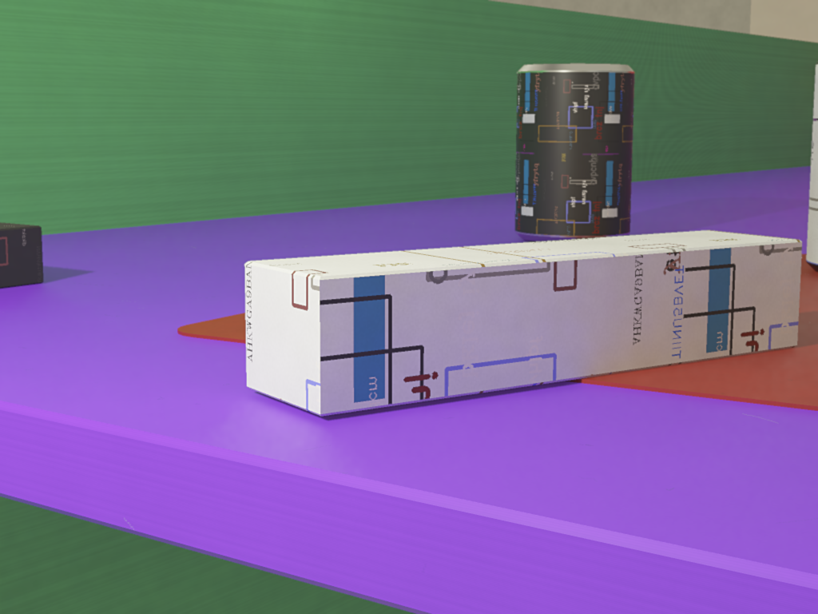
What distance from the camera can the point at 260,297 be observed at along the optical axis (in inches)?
14.64

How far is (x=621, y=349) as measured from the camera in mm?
408

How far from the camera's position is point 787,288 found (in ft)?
1.470

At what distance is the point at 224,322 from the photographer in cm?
50.4

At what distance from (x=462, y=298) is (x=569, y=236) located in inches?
17.65

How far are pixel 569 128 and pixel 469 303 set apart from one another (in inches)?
17.64

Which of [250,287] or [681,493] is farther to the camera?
[250,287]

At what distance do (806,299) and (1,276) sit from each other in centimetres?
36.5

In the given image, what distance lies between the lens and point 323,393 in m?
0.348

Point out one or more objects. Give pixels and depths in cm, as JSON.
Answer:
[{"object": "box", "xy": [511, 315], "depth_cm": 38.1}]

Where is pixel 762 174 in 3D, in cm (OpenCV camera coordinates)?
(47.5, -17.8, 175.4)

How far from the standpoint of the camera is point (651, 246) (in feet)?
1.390

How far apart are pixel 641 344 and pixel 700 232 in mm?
81

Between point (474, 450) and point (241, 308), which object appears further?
point (241, 308)

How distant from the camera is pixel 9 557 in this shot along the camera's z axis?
87.2 cm

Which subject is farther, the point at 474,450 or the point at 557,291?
the point at 557,291

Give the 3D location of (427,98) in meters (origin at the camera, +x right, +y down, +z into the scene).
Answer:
(0.017, -0.192, 1.207)

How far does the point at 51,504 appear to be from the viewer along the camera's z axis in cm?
36.2
